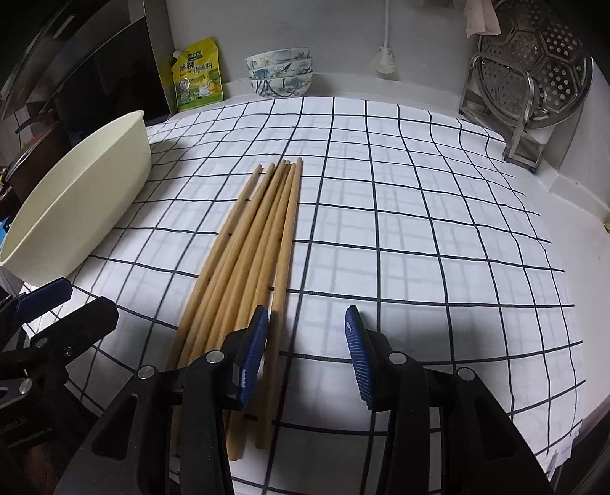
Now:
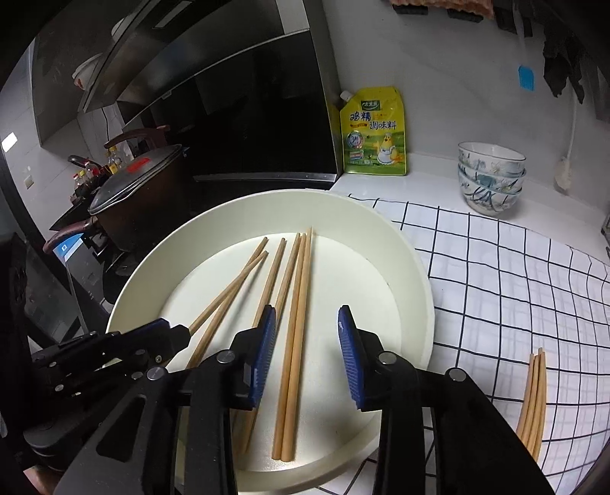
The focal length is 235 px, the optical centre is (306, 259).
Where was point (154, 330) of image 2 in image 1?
moved
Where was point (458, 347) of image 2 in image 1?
[191, 176]
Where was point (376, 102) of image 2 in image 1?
[199, 53]
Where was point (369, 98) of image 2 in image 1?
[193, 51]
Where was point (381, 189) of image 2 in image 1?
[197, 113]
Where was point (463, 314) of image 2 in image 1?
[207, 157]
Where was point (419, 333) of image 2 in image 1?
[121, 148]
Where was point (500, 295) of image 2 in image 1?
[253, 140]
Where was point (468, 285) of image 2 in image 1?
[222, 141]
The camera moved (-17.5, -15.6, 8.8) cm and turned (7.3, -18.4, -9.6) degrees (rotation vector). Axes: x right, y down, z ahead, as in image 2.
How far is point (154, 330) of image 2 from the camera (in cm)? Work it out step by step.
Match in image 1: it moved, so can't triangulate
Depth by eye ≈ 13.2 cm
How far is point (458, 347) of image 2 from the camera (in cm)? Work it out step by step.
Match in image 1: (191, 176)
Lens distortion: too large to triangulate
Depth by eye ≈ 17.3 cm
